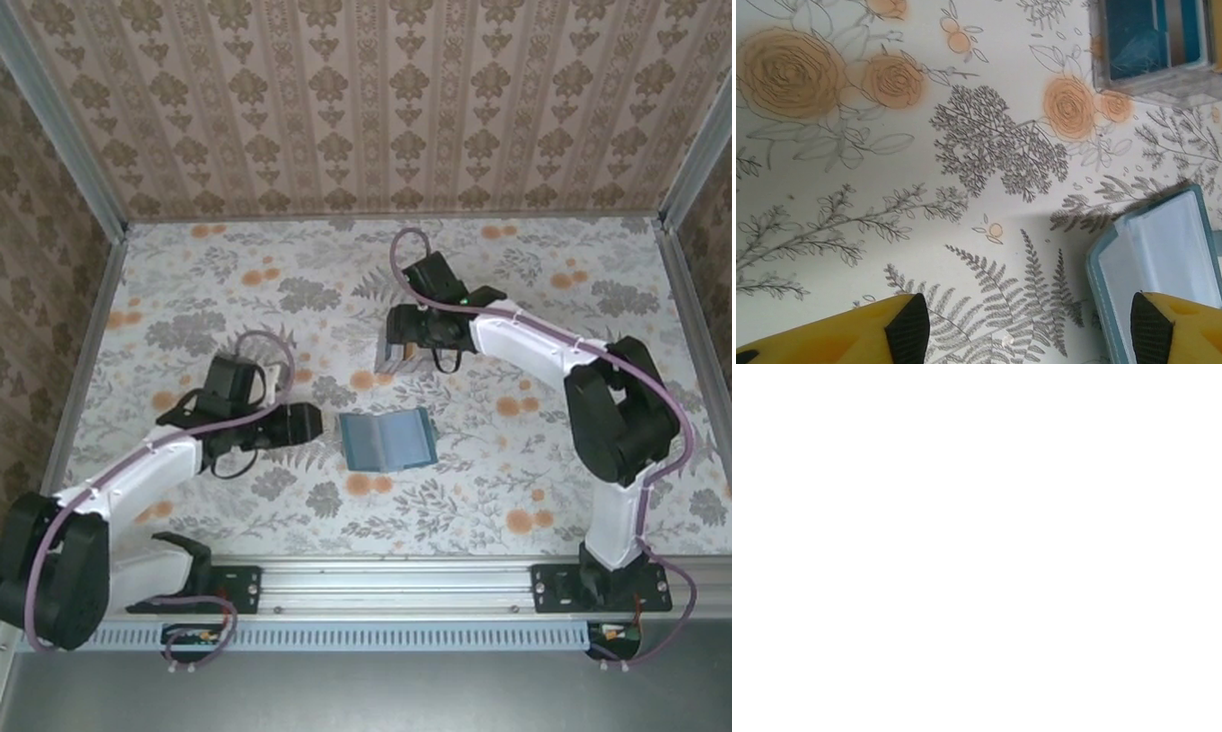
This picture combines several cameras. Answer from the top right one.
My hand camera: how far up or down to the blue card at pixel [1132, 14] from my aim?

On the wrist cam picture, the blue card at pixel [1132, 14] is away from where the fingers aim, vertically, by 7.1 centimeters up.

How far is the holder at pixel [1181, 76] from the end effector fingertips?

Distance from the fingertips to the holder at pixel [1181, 76]: 18.1 centimeters.

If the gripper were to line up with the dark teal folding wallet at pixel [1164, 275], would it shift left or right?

Horizontally, the dark teal folding wallet at pixel [1164, 275] is offset from the gripper to the right.

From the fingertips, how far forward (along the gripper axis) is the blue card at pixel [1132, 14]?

The approach depth from the fingertips to the blue card at pixel [1132, 14] is about 17.6 centimeters.

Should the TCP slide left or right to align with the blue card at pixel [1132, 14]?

In this image, the blue card at pixel [1132, 14] sits on the gripper's right.

